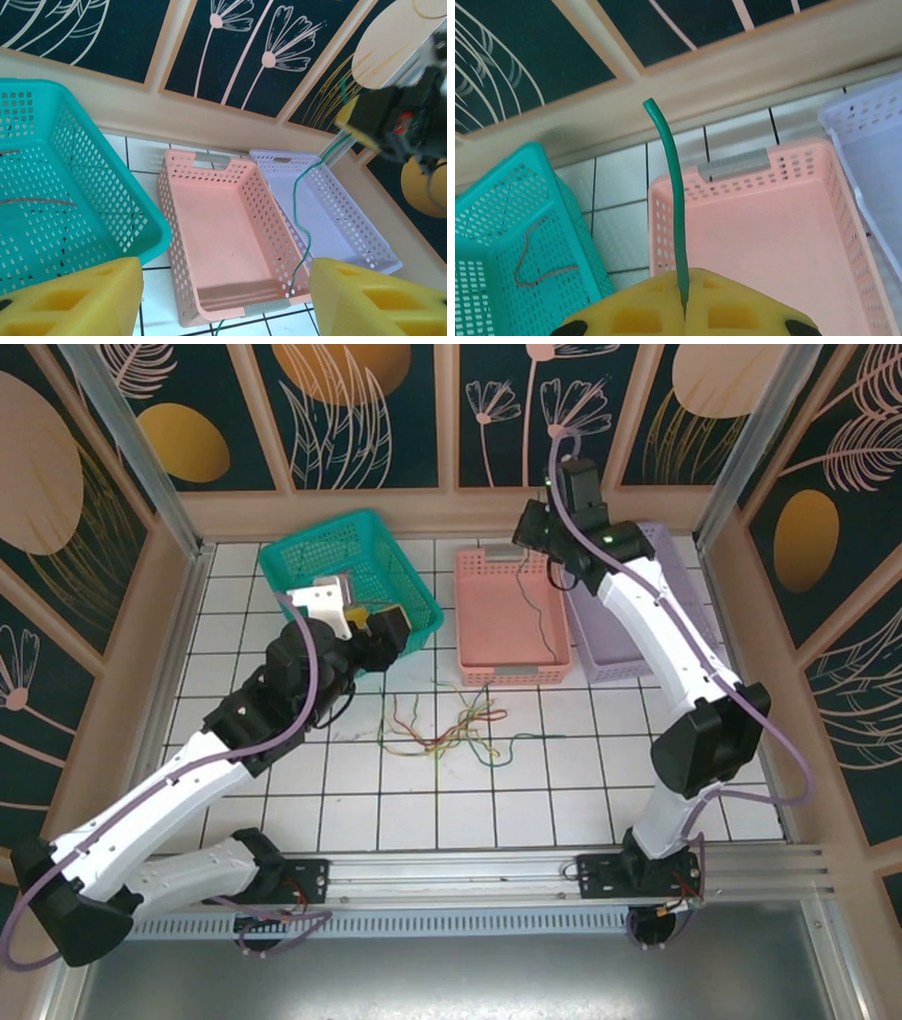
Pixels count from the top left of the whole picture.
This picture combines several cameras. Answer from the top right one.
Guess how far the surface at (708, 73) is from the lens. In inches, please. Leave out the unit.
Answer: 17.4
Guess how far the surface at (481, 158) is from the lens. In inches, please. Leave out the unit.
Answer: 23.8
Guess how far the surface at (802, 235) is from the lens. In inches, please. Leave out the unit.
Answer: 14.5
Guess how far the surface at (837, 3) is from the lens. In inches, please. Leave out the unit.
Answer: 14.1
